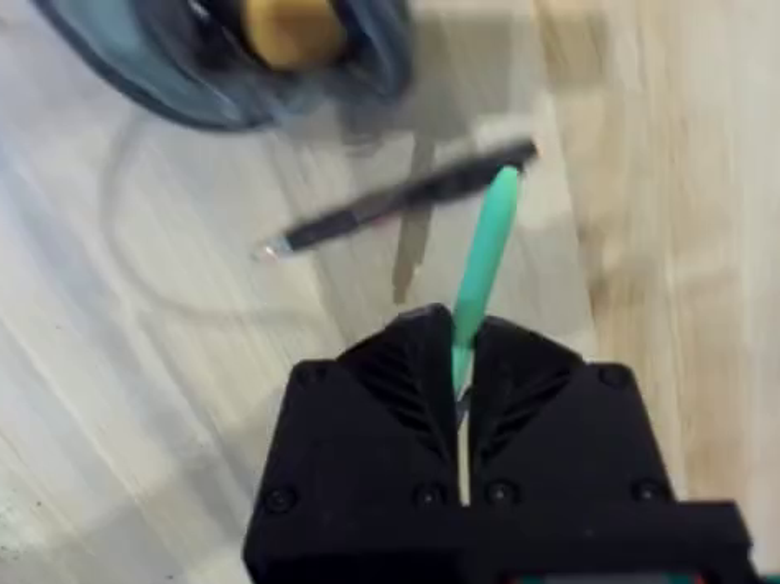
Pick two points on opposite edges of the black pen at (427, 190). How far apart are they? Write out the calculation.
Actual size ≈ 14.5 cm
Edge pixels: (254, 253), (536, 152)
Size in the image = √((536 - 254)² + (253 - 152)²) = 300 px
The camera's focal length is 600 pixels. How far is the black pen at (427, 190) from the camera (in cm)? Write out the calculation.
Depth = focal length · actual size / size in the image = 600 · 14.5 / 300 = 29.0 cm
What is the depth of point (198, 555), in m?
0.369
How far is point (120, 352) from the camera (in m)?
0.304
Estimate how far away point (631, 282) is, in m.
0.340
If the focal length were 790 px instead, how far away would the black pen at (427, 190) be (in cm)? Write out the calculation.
Depth = focal length · actual size / size in the image = 790 · 14.5 / 300 = 38.2 cm
